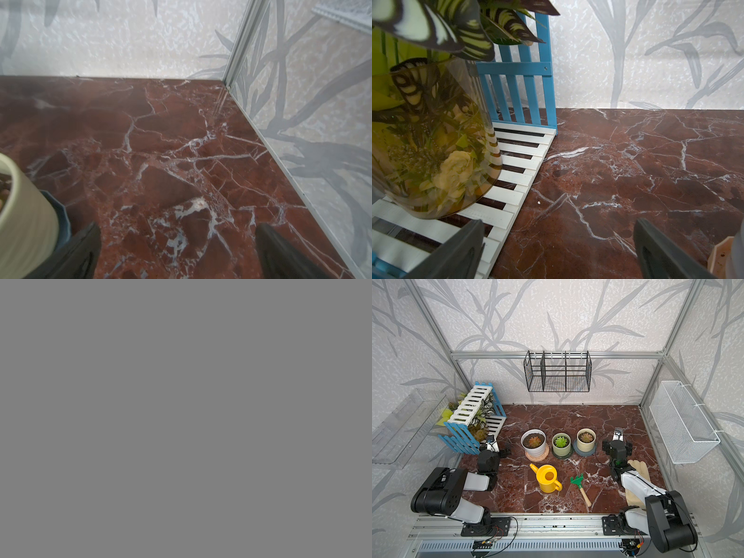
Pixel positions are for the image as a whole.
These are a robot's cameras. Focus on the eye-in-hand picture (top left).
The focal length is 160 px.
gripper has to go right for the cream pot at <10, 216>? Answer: No
